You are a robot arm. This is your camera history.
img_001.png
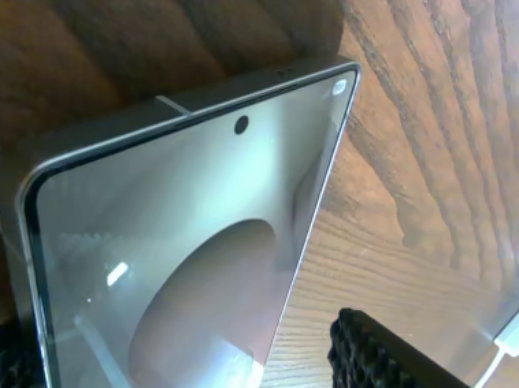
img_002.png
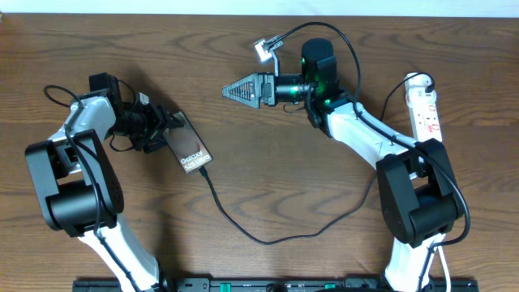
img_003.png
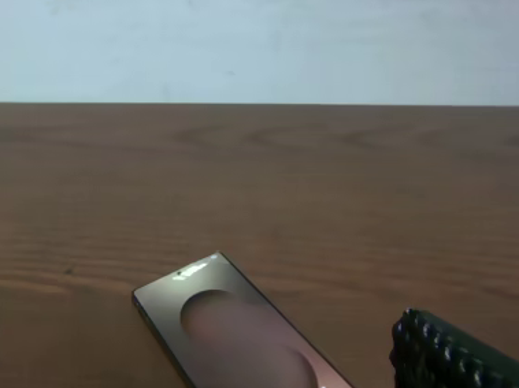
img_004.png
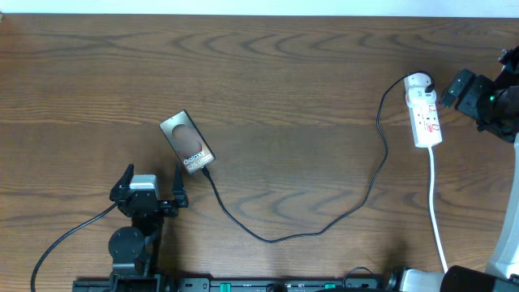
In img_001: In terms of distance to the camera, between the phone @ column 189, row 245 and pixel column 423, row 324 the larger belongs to pixel column 423, row 324.
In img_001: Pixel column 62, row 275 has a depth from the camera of 7.0 centimetres.
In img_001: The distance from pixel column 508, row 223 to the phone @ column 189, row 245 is 28.5 centimetres.
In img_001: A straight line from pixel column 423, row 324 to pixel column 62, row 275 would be 30.4 centimetres long.
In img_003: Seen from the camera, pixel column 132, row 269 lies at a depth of 33.4 centimetres.
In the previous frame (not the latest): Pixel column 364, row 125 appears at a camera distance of 57.7 centimetres.
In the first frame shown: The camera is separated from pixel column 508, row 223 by 31.7 centimetres.
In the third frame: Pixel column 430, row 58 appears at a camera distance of 61.2 centimetres.
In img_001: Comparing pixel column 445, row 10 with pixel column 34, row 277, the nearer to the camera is pixel column 34, row 277.
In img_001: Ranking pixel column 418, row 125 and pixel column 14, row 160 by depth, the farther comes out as pixel column 418, row 125.
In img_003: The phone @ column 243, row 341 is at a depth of 28.2 centimetres.
